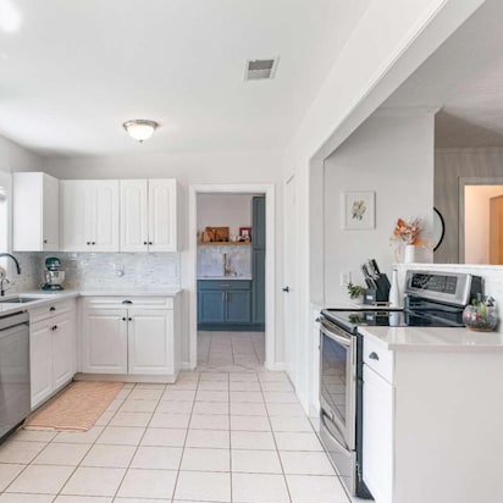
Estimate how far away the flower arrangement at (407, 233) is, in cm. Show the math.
Opposite edges: (392, 231), (423, 231)
Physical size ≈ 22.4 cm
Size in pixels = 423 - 392 = 31 px
Focal length ≈ 400 px
Depth = focal length · physical size / size in pixels = 400 · 22.4 / 31 = 289.0 cm
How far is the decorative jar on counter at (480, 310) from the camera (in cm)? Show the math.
Opposite edges: (480, 294), (480, 331)
Physical size ≈ 17.8 cm
Size in pixels = 331 - 294 = 37 px
Depth = focal length · physical size / size in pixels = 400 · 17.8 / 37 = 192.4 cm
